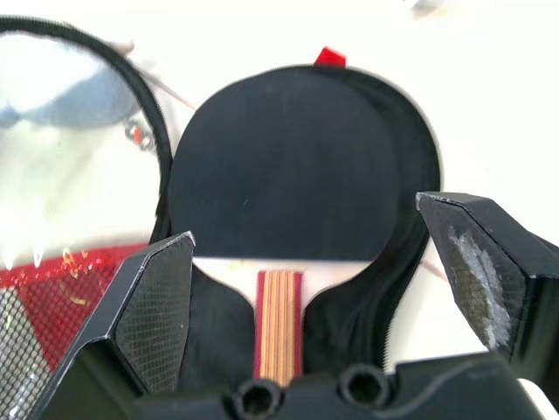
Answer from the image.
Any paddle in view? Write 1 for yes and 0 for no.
1

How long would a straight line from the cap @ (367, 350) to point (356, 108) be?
No cap in view

